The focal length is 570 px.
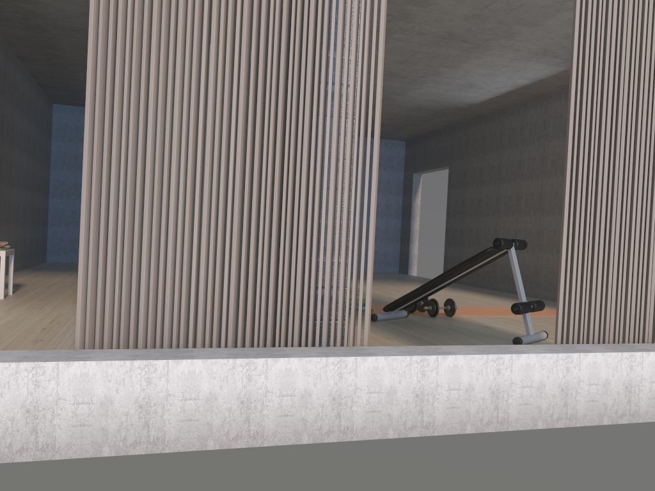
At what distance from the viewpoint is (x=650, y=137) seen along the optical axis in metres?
2.74

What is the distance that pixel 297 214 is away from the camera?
2.21 metres

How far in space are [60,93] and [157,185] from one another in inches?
322

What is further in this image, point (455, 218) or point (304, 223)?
point (455, 218)

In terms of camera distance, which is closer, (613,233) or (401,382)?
(401,382)

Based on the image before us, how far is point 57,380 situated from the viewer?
5.85 ft

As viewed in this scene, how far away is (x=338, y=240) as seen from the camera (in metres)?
2.26

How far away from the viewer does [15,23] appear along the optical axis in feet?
19.6

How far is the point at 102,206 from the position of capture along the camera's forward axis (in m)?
2.00

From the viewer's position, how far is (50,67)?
7.58m

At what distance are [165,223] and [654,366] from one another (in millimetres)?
2163

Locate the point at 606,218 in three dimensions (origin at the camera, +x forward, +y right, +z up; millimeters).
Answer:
(2669, 1313, 128)

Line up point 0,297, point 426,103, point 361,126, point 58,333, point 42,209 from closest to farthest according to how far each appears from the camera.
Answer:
1. point 361,126
2. point 58,333
3. point 0,297
4. point 426,103
5. point 42,209

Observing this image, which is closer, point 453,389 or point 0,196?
point 453,389

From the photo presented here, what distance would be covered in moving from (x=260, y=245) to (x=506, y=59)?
17.0ft

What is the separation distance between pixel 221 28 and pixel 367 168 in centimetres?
77

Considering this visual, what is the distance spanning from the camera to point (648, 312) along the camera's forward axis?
274cm

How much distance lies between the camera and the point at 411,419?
2.16 m

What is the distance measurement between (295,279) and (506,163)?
6938 millimetres

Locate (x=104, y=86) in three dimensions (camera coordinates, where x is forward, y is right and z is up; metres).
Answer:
(2.01, -0.79, 0.56)

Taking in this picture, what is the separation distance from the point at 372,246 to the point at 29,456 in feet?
4.60

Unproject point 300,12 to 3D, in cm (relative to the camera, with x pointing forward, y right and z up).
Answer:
(221, -10, 91)

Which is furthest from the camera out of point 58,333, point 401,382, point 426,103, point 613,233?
point 426,103
